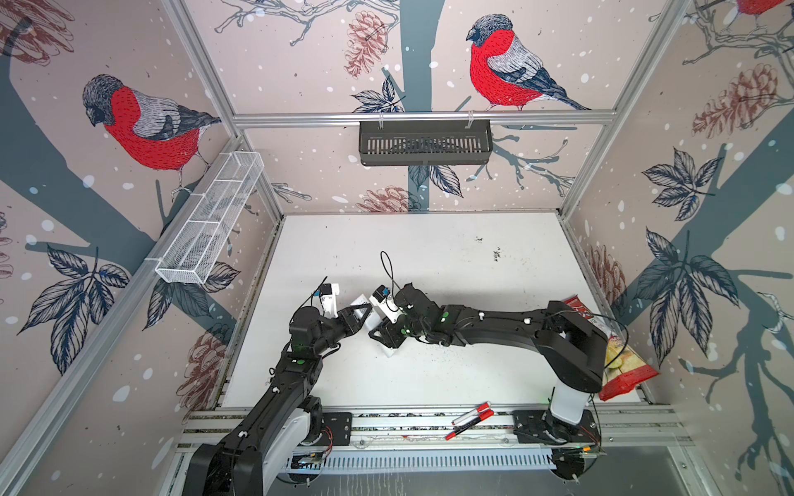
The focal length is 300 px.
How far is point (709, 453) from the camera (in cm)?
69.2
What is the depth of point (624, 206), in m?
0.928
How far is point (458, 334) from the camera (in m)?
0.608
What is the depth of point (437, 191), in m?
1.220
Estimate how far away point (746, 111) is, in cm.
57.7
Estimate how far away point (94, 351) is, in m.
0.517
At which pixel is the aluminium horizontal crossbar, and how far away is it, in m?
(233, 117), 0.948 m
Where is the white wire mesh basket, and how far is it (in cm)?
(197, 244), 74.9 cm
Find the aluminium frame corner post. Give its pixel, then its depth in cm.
(186, 25), 75.9 cm
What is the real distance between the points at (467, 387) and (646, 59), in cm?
101.6
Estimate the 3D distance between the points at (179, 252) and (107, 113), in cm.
30.7
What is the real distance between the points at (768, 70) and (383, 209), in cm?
107.3
